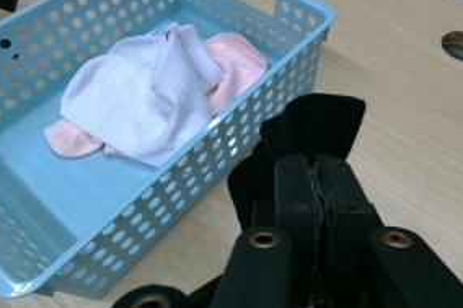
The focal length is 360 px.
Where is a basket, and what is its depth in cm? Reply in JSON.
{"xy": [49, 222], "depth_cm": 28.3}
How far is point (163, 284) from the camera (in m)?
0.26
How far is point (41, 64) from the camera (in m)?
0.32
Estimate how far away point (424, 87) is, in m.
0.36
